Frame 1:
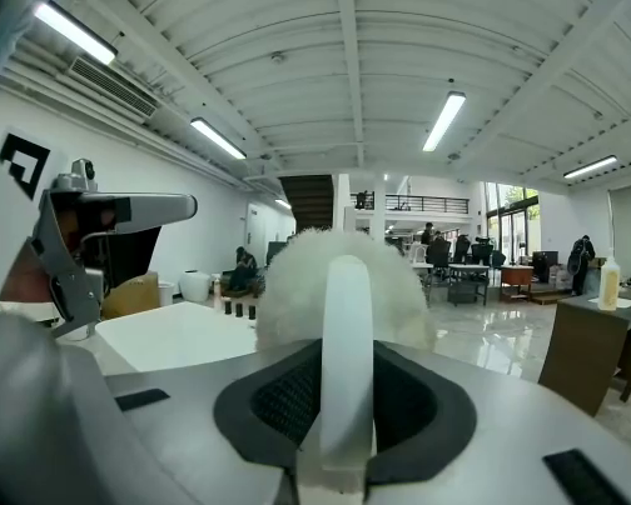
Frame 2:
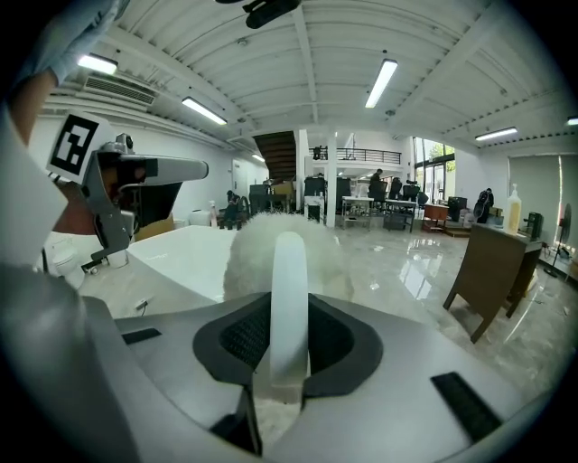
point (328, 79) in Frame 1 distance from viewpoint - 170cm
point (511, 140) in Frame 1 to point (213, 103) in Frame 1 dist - 443cm
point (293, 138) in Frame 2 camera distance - 387cm
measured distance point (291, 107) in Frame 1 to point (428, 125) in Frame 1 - 200cm
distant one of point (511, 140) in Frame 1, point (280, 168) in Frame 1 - Point (280, 168) in Frame 1
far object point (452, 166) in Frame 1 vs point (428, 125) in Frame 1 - Point (452, 166) in Frame 1
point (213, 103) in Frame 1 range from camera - 200cm
